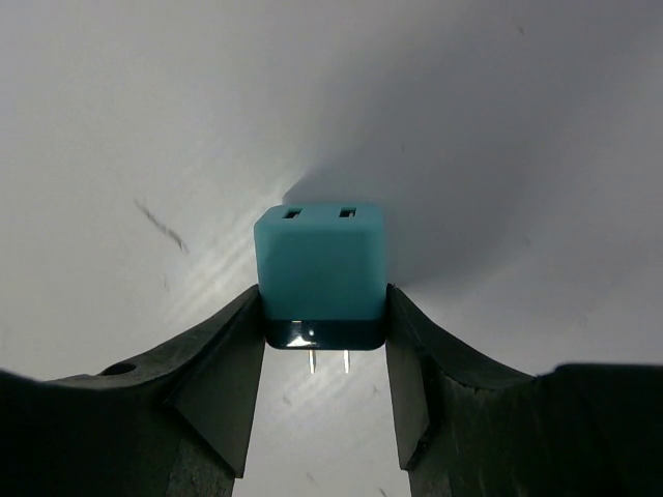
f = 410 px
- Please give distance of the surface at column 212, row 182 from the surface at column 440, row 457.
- approx. 4.6 inches
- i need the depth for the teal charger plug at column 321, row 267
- approx. 4.8 inches
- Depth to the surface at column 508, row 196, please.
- approx. 5.4 inches
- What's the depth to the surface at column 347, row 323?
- approx. 5.0 inches
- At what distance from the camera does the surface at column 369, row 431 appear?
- approx. 7.0 inches
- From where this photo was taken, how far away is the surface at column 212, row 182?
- approx. 5.8 inches
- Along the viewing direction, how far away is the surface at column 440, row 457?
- approx. 2.7 inches
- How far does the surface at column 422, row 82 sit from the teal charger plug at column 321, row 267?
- approx. 2.6 inches
